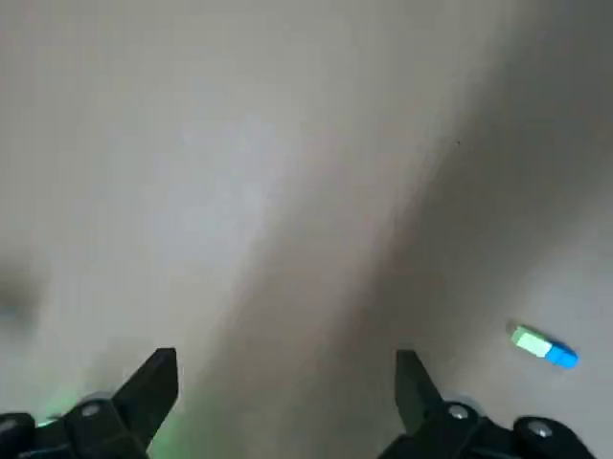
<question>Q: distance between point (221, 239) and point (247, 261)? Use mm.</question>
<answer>47 millimeters</answer>
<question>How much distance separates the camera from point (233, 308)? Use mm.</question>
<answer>538 millimeters</answer>
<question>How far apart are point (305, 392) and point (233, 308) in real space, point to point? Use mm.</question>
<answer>169 millimeters</answer>
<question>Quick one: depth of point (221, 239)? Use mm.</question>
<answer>514 millimeters</answer>
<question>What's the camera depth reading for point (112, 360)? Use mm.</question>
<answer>585 millimeters</answer>
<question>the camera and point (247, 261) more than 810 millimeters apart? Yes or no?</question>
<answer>No</answer>
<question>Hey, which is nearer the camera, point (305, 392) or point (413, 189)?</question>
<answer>Point (413, 189)</answer>
